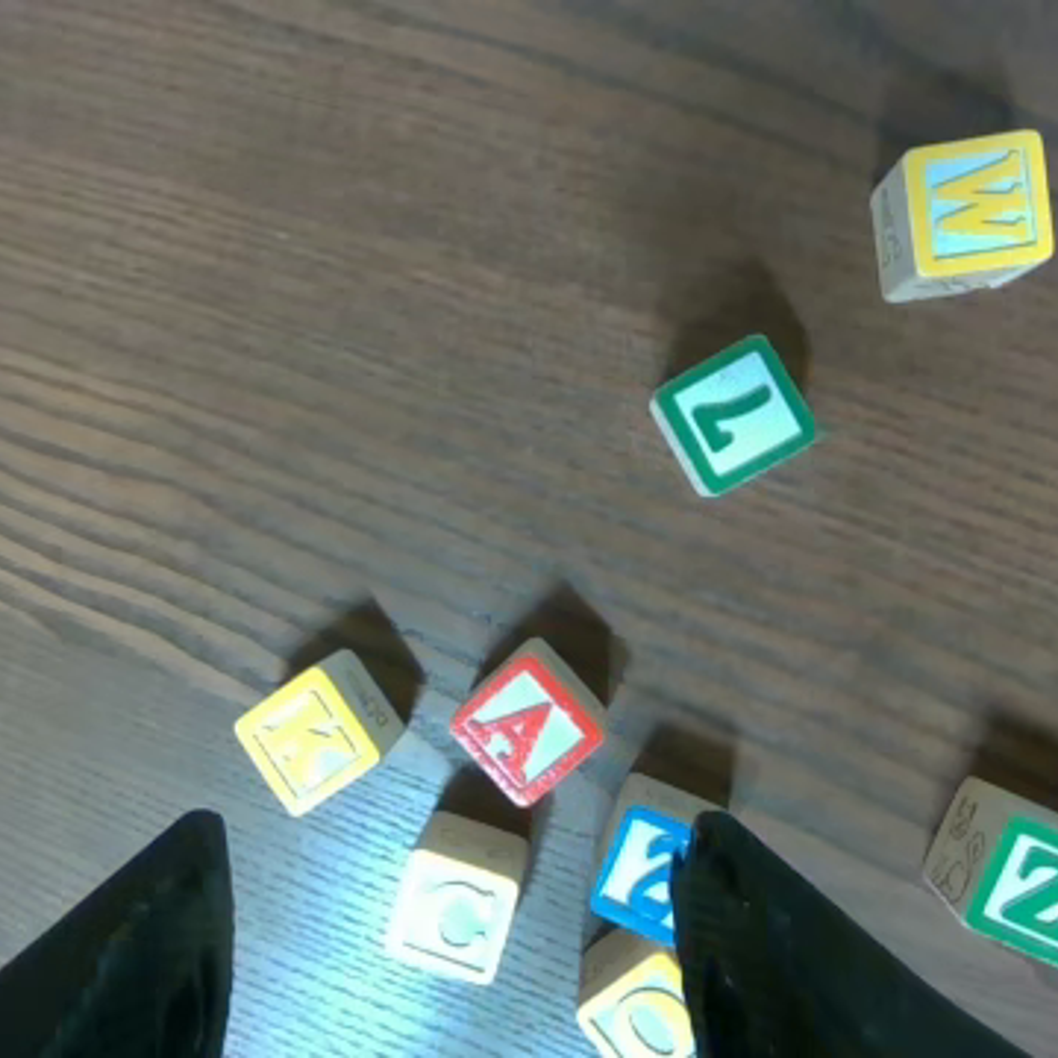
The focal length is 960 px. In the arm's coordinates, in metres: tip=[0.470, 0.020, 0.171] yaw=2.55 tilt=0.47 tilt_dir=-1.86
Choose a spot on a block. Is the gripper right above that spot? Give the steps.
Block: at (530, 721)
Where the gripper would land: (527, 664)
Error right in the picture: about 0.001 m
Error up in the picture: about -0.015 m
Picture right, in the arm's axes = (cos(yaw), sin(yaw)) = (cos(2.55), sin(2.55)) = (-0.830, 0.558)
Picture up, in the arm's axes = (-sin(yaw), cos(yaw)) = (-0.558, -0.830)
Move = error right * picture right + error up * picture up = 0.001 * (-0.830, 0.558) + (-0.015) * (-0.558, -0.830) = (0.008, 0.013) m
Target = tip + move = (0.470, 0.020) + (0.008, 0.013) = (0.478, 0.033) m
Length of the move = sqrt(0.008^2 + 0.013^2) = 0.015 m
Lined up (within 0.02 m)? 0.015 < 0.02, so yes
